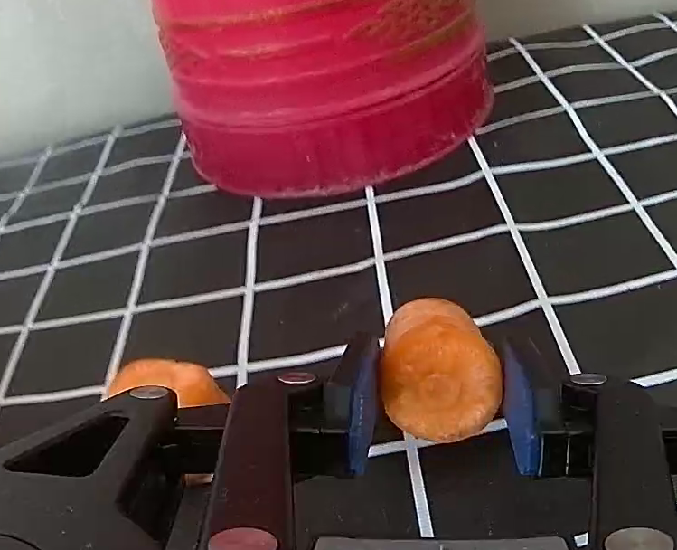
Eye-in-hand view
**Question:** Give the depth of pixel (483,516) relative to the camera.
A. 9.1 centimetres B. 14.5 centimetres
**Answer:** B.

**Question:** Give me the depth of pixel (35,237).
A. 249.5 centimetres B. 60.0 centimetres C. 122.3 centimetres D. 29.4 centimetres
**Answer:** D.

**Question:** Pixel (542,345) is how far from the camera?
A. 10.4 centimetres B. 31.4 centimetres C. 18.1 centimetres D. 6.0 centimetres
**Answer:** C.

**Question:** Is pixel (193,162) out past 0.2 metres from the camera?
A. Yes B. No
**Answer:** A.

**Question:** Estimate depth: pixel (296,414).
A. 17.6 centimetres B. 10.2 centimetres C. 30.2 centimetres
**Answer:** B.

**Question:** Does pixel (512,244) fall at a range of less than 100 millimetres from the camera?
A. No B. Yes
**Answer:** A.

